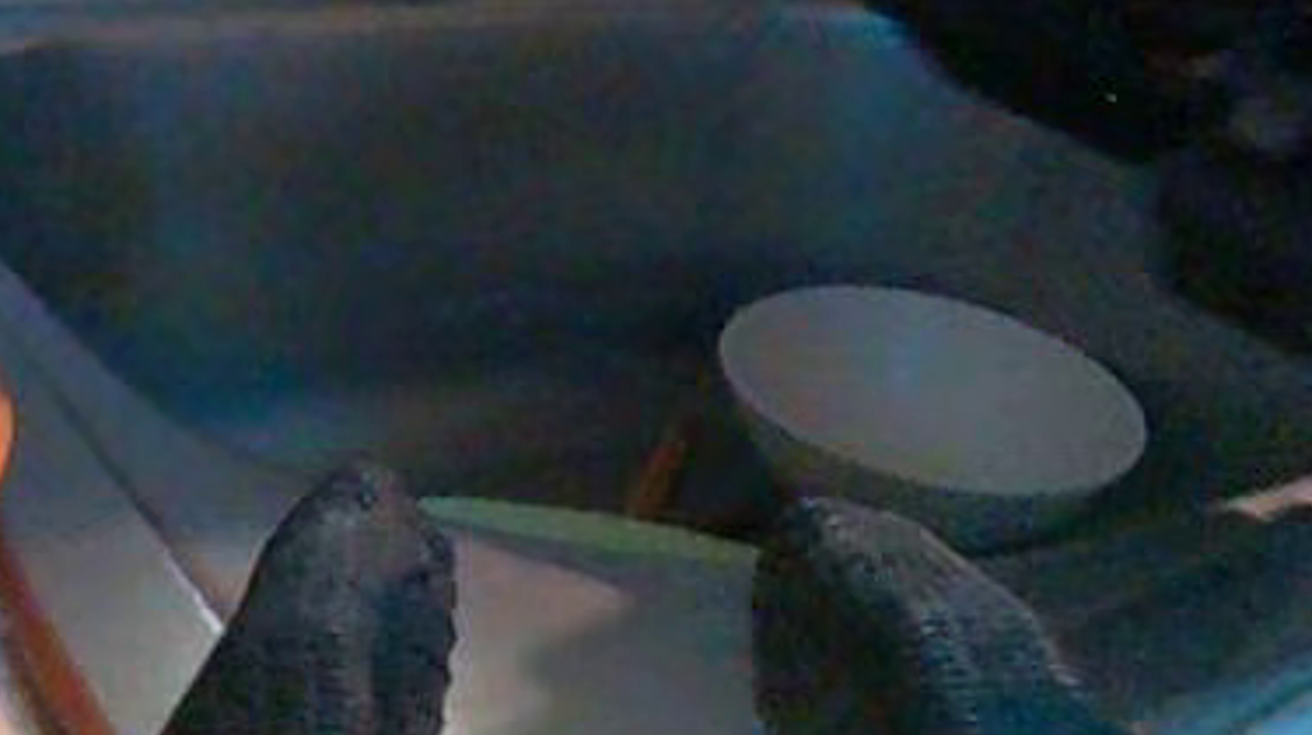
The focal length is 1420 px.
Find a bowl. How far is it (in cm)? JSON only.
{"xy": [911, 404], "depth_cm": 56.1}
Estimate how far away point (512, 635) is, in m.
0.158
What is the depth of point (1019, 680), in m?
0.074
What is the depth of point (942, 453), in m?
0.538
